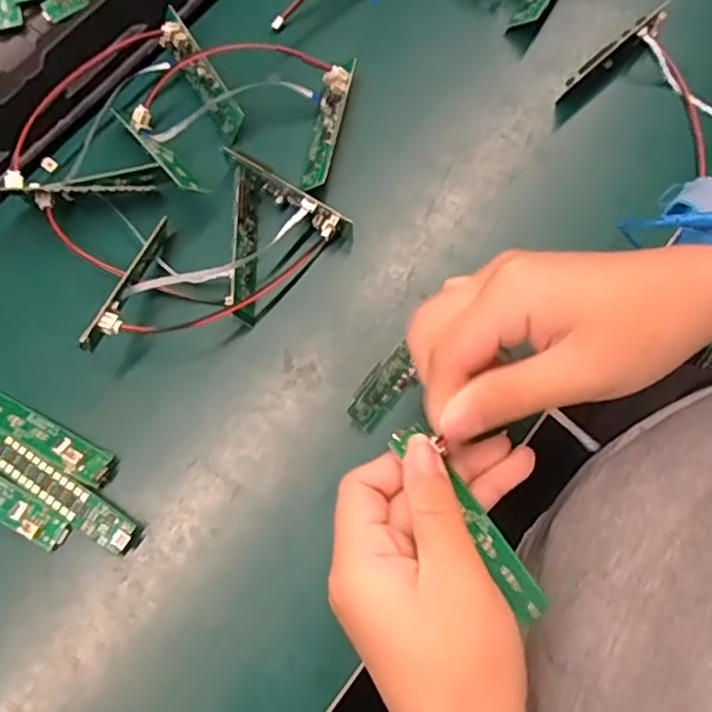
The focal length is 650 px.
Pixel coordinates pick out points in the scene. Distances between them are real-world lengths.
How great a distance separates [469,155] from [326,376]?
151 millimetres

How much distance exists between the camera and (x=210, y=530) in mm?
313

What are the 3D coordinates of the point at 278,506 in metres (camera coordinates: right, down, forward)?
(-0.038, 0.073, 0.317)

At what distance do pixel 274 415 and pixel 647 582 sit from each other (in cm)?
18.7

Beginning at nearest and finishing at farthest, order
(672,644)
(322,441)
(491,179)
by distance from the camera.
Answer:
(672,644) < (322,441) < (491,179)

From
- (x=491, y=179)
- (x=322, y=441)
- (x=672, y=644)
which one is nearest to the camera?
(x=672, y=644)

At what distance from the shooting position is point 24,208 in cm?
36.1

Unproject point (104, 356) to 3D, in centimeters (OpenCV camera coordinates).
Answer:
(-13.2, 0.0, 33.9)

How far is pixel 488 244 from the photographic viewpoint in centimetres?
35.0

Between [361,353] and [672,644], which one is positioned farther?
[361,353]

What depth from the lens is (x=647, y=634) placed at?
0.883 ft

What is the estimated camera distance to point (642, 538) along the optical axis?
301 millimetres

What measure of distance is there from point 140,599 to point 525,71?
0.358m

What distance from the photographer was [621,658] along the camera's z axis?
274 mm

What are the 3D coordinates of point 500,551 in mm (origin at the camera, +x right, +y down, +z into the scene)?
(55, 75, 249)

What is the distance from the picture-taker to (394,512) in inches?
9.92

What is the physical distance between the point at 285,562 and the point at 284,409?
2.92 inches

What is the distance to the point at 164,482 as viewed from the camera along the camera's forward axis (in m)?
0.323

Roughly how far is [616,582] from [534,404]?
0.408 feet

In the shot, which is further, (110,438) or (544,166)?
(544,166)

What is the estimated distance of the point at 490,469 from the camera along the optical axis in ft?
0.864

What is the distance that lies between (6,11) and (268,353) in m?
0.265
